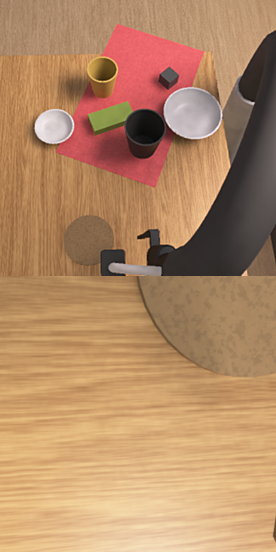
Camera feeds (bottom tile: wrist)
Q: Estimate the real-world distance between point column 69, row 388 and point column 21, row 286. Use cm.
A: around 4.3 cm
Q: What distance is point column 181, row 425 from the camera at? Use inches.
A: around 6.3 in
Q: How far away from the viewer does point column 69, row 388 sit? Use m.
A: around 0.149 m
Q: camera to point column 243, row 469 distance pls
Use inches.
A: around 6.7 in
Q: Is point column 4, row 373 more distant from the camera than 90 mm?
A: yes
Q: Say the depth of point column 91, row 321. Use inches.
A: around 5.8 in
